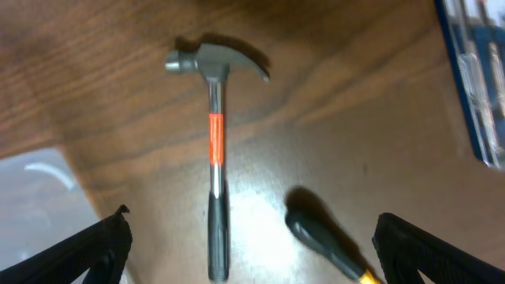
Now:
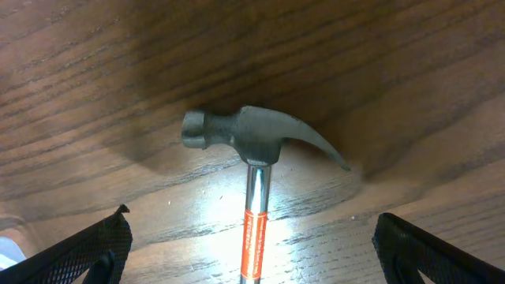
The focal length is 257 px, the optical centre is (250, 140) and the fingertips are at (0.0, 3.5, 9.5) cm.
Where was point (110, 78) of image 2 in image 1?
[119, 35]
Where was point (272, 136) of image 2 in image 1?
[221, 61]
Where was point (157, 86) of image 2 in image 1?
[149, 38]
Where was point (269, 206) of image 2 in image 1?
[228, 115]
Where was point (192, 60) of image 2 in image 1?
[170, 19]
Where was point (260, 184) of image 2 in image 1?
[218, 96]
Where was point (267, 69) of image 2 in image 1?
[218, 23]
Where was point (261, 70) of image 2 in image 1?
[214, 24]
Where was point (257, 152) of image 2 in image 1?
[212, 72]
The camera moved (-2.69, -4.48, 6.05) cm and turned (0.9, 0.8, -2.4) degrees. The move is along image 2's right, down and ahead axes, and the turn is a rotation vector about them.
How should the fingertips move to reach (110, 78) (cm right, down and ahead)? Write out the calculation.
Match in image 1: (119, 35)
Lens distortion: small
Without the rotation = (119, 35) rotated by (-0.9, -0.8, 2.4) degrees = (120, 33)
Parallax in y = 33 - 78 = -45 px
Pixels from centre = 33 - 140 = -107 px
Depth = (focal length × move down - pixels from centre × move ahead) / parallax = (257 × (-4.48) - (-107) × 6.05) / (-45) = (-1151.36 - (-647.35)) / (-45) = -504.01 / (-45) = 11.2 cm
Right of the camera = (x - centre x) × depth / focal length = (110 - 250) × 11.2 / 257 = -6.1 cm
Down from the camera = (y - centre y) × depth / focal length = (78 - 140) × 11.2 / 257 = -2.7 cm
Offset = (right, down, depth) - fingertips = (-6.1, -2.7, 11.2) - (0.0, 3.5, 9.5) = (-6.1, -6.2, 1.7) cm
Would closing now pinch that exact spot? no
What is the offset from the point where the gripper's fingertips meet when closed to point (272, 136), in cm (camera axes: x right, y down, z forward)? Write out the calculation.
Match in image 1: (221, 61)
Lens distortion: small
Without the rotation = (221, 61) rotated by (-0.9, -0.8, 2.4) degrees = (221, 64)
Parallax in y = 64 - 136 = -72 px
Pixels from centre = 64 - 140 = -76 px
Depth = (focal length × move down - pixels from centre × move ahead) / parallax = (257 × (-4.48) - (-76) × 6.05) / (-72) = (-1151.36 - (-459.8)) / (-72) = -691.56 / (-72) = 9.6 cm
Right of the camera = (x - centre x) × depth / focal length = (272 - 250) × 9.6 / 257 = 0.8 cm
Down from the camera = (y - centre y) × depth / focal length = (136 - 140) × 9.6 / 257 = -0.1 cm
Offset = (right, down, depth) - fingertips = (0.8, -0.1, 9.6) - (0.0, 3.5, 9.5) = (0.8, -3.6, 0.1) cm
Would closing now pinch that exact spot? no
